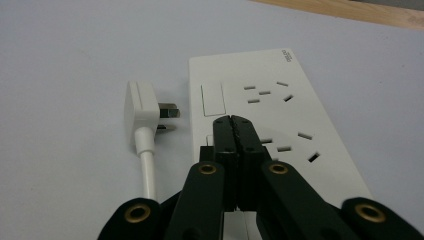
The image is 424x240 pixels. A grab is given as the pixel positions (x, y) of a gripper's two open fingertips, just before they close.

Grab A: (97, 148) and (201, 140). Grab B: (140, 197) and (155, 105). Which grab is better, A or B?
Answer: A

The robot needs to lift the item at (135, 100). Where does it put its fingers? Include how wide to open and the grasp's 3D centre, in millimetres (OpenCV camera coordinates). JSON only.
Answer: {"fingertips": [[115, 150], [183, 143]], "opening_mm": 45, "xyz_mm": [-41, 18, 144]}

